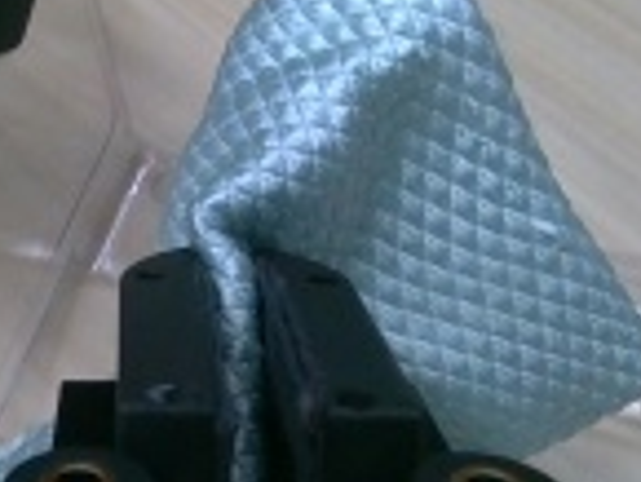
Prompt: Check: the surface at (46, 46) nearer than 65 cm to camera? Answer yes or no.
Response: Yes.

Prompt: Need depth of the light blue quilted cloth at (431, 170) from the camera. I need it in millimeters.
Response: 117 mm.

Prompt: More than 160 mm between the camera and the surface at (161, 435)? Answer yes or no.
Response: No.

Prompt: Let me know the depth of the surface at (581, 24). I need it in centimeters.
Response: 32.2 cm.

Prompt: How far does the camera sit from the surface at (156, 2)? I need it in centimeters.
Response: 32.6 cm.

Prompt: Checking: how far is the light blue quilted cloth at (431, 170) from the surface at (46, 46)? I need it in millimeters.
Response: 231 mm.

